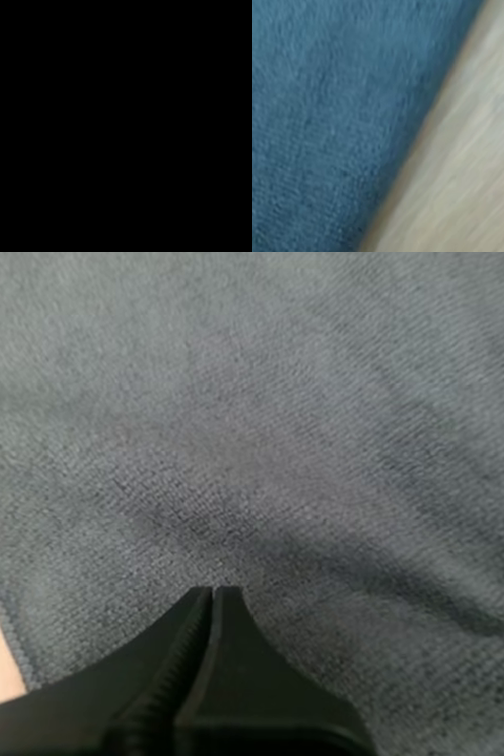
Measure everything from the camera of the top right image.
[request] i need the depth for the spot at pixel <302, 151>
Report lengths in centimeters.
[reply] 14.2cm
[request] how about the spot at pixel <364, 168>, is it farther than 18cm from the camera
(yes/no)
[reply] No
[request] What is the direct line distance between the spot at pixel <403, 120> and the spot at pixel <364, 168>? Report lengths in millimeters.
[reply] 19mm
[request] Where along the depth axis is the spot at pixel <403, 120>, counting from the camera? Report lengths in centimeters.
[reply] 13.9cm
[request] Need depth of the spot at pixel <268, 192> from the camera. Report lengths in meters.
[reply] 0.141m
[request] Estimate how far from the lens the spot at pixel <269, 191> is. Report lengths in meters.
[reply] 0.141m
